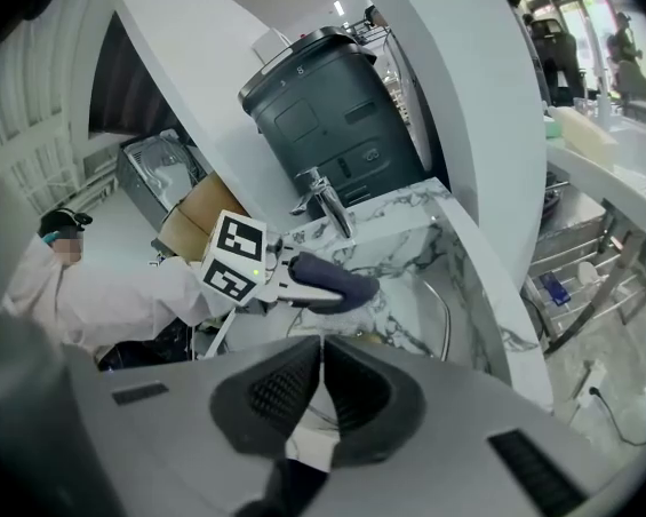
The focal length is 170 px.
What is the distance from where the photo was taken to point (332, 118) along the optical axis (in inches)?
20.25

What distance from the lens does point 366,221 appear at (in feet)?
1.336

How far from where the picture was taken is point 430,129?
625 mm

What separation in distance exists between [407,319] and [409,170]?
0.587 m

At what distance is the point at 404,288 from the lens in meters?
0.370

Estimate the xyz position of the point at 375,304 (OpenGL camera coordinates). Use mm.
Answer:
(120, -106, -381)

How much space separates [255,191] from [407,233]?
0.714m

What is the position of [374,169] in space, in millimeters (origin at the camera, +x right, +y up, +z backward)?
(203, 347, -614)

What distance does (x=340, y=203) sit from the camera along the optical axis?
0.356 m

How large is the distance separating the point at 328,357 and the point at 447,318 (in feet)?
0.925

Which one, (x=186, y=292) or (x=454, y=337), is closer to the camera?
(x=186, y=292)

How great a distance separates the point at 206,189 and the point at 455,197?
101.3 cm

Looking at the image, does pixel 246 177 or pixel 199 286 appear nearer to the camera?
pixel 199 286

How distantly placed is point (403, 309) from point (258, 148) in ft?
3.269

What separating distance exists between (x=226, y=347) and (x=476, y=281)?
40.6 cm

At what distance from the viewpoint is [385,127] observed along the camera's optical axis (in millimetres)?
512

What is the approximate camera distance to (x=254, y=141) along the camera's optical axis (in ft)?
2.568

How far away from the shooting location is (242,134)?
28.38 inches

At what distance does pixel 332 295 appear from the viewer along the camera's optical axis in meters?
0.243

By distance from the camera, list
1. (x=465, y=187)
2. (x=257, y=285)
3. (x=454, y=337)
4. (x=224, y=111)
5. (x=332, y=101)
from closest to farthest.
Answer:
(x=257, y=285) < (x=454, y=337) < (x=465, y=187) < (x=332, y=101) < (x=224, y=111)

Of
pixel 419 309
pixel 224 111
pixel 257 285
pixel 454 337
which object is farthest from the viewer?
pixel 224 111

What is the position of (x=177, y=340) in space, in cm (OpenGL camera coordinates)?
(-54.9, -31.7, -51.1)

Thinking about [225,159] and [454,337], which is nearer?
[454,337]
